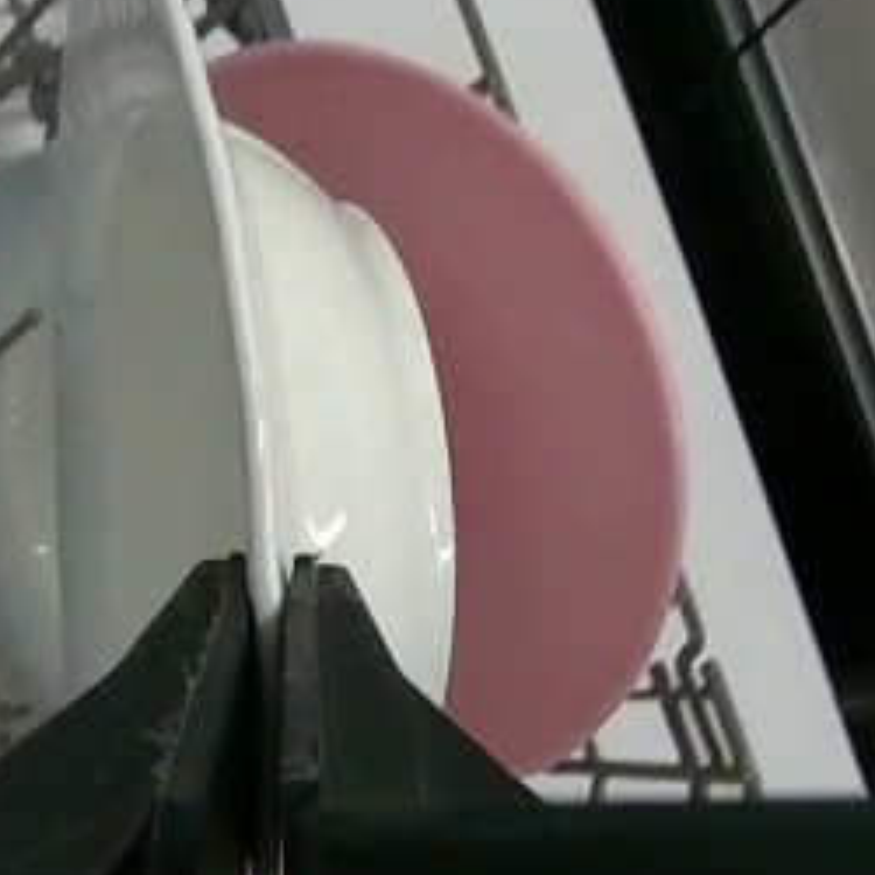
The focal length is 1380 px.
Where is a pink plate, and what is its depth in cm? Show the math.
Location: (565, 428)
Edge pixels: (375, 52), (619, 701)
Apparent size = √((619 - 375)² + (701 - 52)²) = 693 px
Physical size ≈ 15.9 cm
Depth = focal length · physical size / apparent size = 1380 · 15.9 / 693 = 31.7 cm
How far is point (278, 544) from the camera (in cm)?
13.5
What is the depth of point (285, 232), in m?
0.17
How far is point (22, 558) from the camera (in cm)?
35.9
